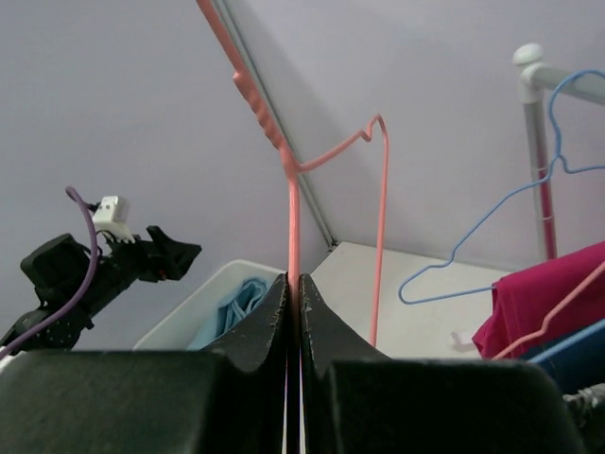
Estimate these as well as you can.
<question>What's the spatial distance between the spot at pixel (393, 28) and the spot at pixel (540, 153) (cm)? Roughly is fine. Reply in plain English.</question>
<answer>The Euclidean distance from the spot at pixel (393, 28) to the spot at pixel (540, 153) measures 36 centimetres.</answer>
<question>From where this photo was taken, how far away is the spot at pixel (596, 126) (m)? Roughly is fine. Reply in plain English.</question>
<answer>The spot at pixel (596, 126) sits 0.56 metres from the camera.</answer>
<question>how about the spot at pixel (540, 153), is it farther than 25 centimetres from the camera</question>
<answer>yes</answer>
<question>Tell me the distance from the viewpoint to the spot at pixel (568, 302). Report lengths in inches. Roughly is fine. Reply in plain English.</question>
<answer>From the viewpoint of this photo, the spot at pixel (568, 302) is 18 inches away.</answer>
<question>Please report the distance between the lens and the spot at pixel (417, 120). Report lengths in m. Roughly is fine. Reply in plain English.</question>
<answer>Along the camera's viewing axis, the spot at pixel (417, 120) is 0.75 metres out.</answer>
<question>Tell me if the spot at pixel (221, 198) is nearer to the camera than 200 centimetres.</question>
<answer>yes</answer>
